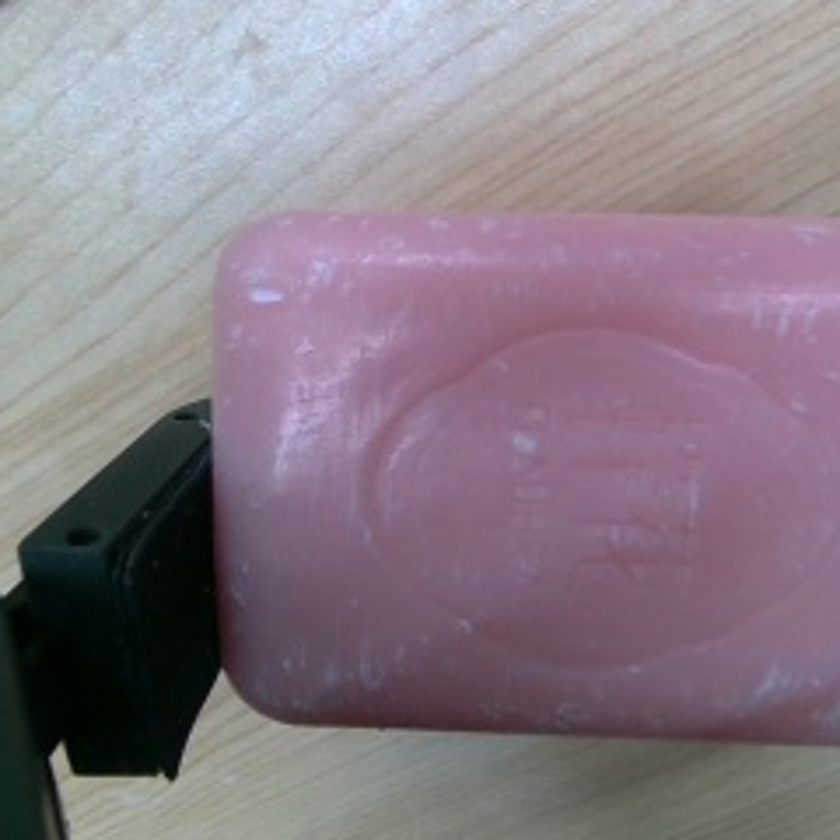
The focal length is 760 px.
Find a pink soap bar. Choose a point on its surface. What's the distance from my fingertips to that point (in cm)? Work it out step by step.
Where the fingertips would meet: at (565, 434), depth: about 11.2 cm
Pink soap bar: at (614, 439), depth: about 6.9 cm
Ahead = object depth - fingertip depth = 6.9 - 11.2 = -4.3 cm
Right of the fingertips: about 0.1 cm
Down from the fingertips: about 0.0 cm
Distance = sqrt(ahead^2 + right^2 + down^2) = sqrt((-4.3)^2 + 0.1^2 + 0.0^2) = 4.3 cm
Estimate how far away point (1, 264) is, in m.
0.109
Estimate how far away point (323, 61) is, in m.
0.100
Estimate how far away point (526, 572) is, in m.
0.072
